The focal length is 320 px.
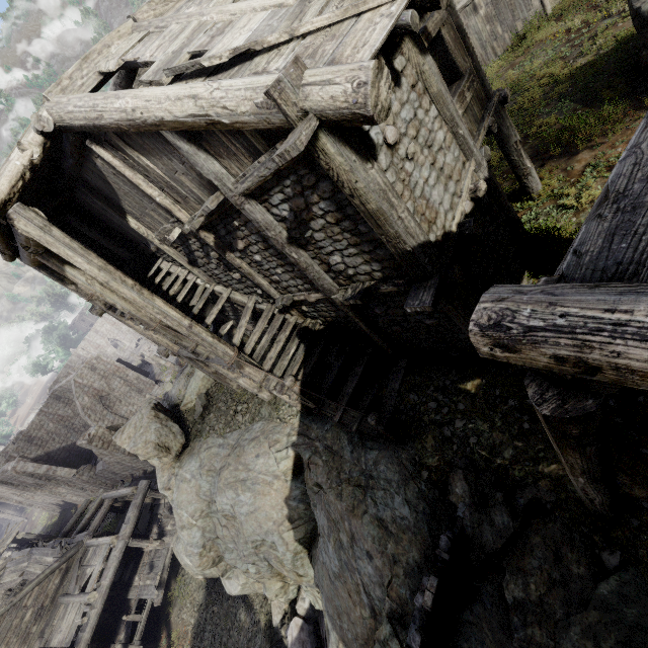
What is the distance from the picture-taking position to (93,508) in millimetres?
19906

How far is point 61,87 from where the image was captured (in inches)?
240

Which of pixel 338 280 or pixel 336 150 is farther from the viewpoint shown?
pixel 338 280

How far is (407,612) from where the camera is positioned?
18.7 feet

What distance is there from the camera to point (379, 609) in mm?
6387

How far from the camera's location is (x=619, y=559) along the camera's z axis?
4449 millimetres

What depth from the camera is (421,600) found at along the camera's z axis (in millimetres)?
4969

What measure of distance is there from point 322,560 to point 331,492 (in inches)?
64.8

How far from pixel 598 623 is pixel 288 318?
8.25m

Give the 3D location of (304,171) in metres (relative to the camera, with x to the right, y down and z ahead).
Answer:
(-0.29, -2.23, 4.75)

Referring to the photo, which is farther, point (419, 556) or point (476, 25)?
point (476, 25)

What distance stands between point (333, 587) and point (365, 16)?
418 inches

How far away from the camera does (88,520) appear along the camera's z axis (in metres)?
19.4

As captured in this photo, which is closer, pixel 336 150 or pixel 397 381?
pixel 336 150

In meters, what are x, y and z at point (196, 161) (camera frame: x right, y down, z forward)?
(-2.14, -2.74, 5.46)

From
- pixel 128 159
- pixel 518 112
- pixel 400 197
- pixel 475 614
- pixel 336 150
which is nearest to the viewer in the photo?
pixel 336 150

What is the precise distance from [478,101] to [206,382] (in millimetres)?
14883

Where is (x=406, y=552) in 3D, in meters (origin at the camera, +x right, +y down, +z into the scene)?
(1.58, 4.39, 6.22)

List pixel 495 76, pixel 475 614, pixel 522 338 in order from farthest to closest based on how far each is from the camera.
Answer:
pixel 495 76 → pixel 475 614 → pixel 522 338

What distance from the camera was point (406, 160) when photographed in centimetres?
496

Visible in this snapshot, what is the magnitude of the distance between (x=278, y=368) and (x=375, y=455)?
3.35 meters

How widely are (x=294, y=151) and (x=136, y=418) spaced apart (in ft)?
51.3

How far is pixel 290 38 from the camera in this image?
4.52 metres
